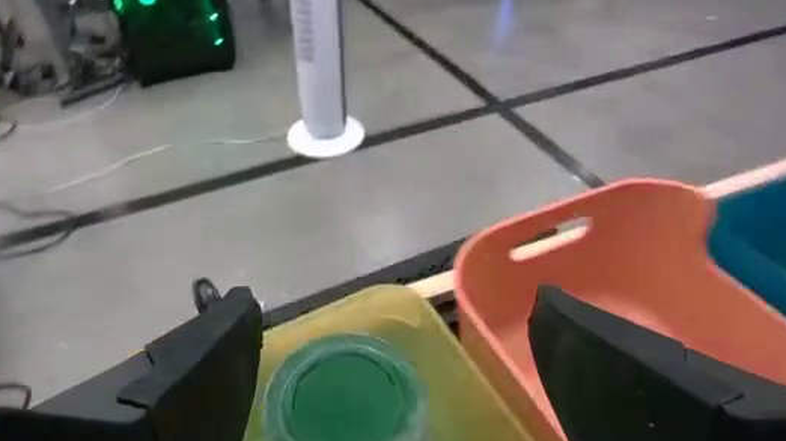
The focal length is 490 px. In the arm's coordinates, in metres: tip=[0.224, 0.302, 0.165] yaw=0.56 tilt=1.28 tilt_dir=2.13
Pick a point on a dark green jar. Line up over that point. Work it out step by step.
Dark green jar: at (345, 402)
Going straight down, the gripper lands at: (388, 401)
Error right in the image: about -0.011 m
Error up in the image: about 0.001 m
Image right, in the arm's axes = (cos(yaw), sin(yaw)) = (cos(0.56), sin(0.56)) = (0.847, 0.531)
Image up, in the arm's axes = (-sin(yaw), cos(yaw)) = (-0.531, 0.847)
Move = error right * image right + error up * image up = -0.011 * (0.847, 0.531) + 0.001 * (-0.531, 0.847) = (-0.010, -0.005) m
Target = tip + move = (0.224, 0.302) + (-0.010, -0.005) = (0.214, 0.297) m
Length of the move = sqrt((-0.010)^2 + (-0.005)^2) = 0.011 m
Lined up before the move (within 0.02 m)? 0.011 < 0.02, so yes
